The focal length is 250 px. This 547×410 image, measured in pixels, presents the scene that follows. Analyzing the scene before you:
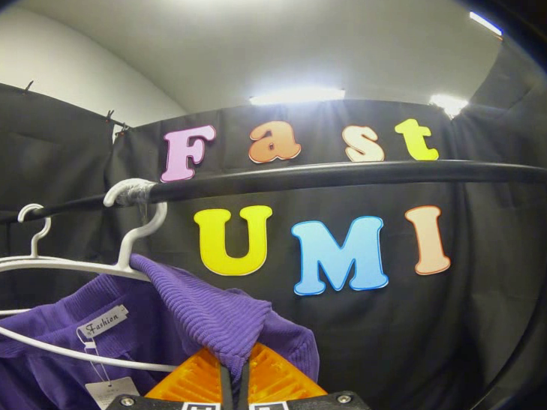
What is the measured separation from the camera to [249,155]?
1021 millimetres

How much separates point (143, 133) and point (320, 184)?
1.261 m

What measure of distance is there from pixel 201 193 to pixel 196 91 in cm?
296.6

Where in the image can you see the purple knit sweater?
(203, 312)

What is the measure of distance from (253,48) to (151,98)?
1.234 m

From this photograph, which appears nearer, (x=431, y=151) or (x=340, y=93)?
(x=431, y=151)

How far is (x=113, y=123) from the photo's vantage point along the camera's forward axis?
1128 millimetres

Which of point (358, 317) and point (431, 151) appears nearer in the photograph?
point (358, 317)

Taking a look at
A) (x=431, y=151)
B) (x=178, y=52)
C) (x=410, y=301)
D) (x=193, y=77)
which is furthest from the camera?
(x=193, y=77)

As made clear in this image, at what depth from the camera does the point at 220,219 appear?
0.938 m

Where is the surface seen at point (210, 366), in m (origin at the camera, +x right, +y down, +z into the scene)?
(-0.027, 0.089, 0.089)

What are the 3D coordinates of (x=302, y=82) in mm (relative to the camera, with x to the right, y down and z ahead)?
(409, -1672, 2554)

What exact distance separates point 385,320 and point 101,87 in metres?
2.585

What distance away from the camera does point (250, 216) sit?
0.930m

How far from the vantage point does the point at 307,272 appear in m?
0.826

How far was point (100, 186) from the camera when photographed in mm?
1000

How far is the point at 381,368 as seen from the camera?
65.5 cm

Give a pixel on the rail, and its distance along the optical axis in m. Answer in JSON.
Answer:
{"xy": [353, 174], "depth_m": 0.157}

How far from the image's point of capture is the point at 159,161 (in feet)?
3.447
